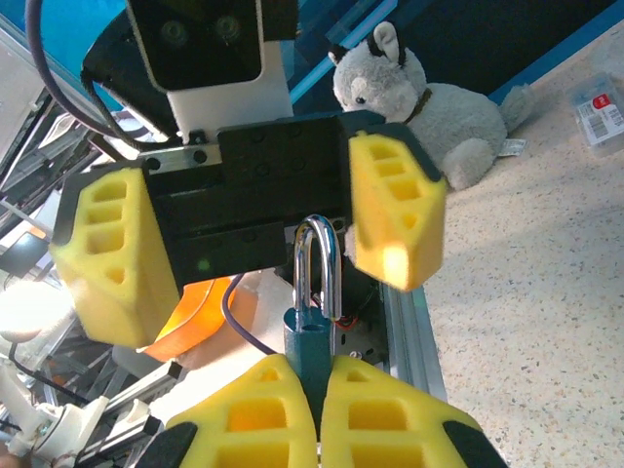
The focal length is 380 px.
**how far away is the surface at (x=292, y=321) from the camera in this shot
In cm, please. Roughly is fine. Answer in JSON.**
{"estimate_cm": 9}

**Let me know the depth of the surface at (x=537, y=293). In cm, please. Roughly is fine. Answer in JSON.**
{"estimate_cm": 33}

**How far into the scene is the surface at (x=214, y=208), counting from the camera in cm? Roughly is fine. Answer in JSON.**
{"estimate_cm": 17}

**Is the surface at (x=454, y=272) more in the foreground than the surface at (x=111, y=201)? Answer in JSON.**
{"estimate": false}

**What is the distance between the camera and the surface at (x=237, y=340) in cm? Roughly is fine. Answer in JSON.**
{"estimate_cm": 68}

